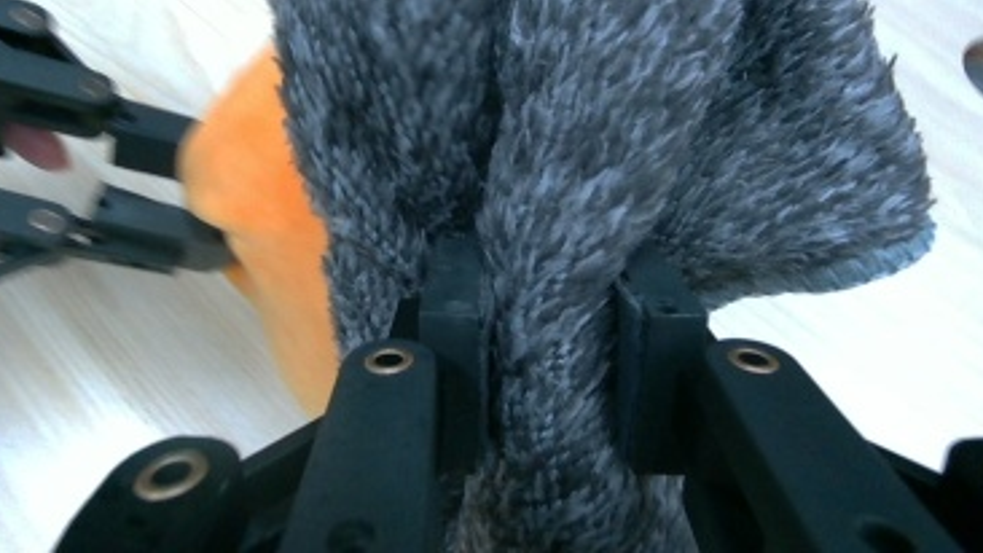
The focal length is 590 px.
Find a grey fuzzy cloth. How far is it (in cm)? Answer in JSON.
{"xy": [592, 81], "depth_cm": 7.6}
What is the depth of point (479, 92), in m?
0.08
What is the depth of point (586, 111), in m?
0.08
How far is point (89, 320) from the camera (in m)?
0.21
